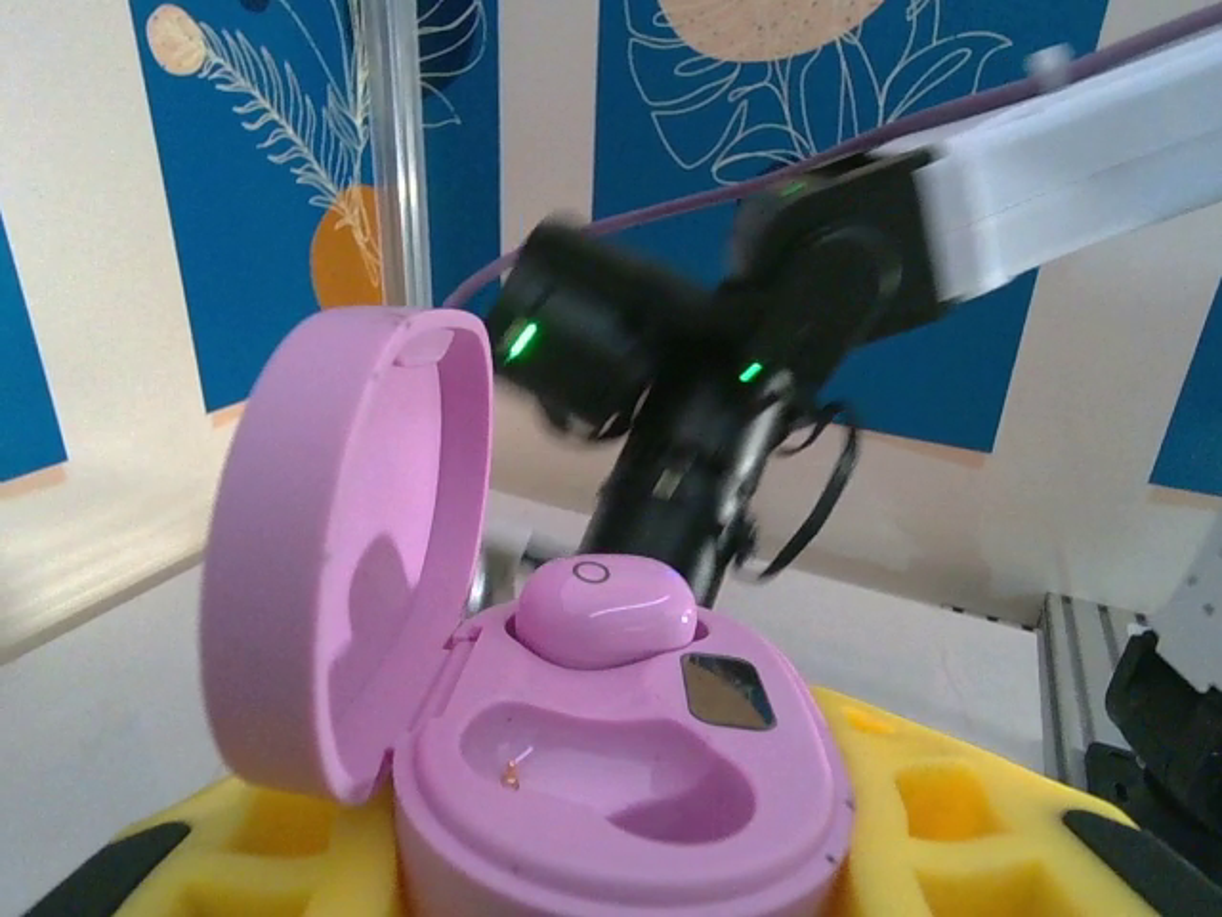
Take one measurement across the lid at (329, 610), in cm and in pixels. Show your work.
Actual size ≈ 3.8 cm
Endpoints: (294, 789), (390, 308)
Apparent size = sqrt((390 - 294)^2 + (789 - 308)^2) = 490 px
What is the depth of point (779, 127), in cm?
67.1
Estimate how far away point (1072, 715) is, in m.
0.551
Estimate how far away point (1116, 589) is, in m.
0.679
